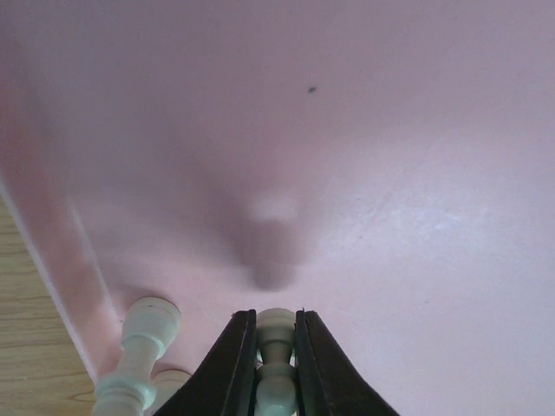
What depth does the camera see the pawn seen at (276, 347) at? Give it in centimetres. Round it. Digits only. 9
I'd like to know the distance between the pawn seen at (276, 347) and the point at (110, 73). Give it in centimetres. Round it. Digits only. 8
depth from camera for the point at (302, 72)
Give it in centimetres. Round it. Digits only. 8
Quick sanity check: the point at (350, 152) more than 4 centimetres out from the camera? yep
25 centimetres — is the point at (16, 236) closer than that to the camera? yep
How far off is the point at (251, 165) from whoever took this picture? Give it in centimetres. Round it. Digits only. 9
